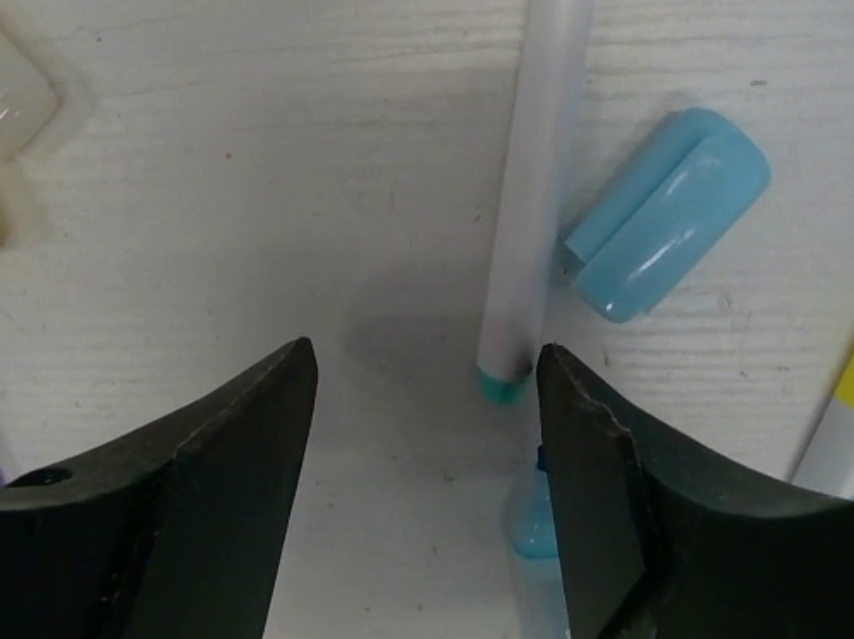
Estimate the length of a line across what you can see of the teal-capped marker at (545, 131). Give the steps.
Real size ≈ 1.4 cm
Edge pixels: (510, 126), (575, 136)
Size in the image = √((575 - 510)² + (136 - 126)²) = 66 px
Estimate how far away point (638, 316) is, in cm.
15.4
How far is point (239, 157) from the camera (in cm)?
15.0
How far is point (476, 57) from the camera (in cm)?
14.3
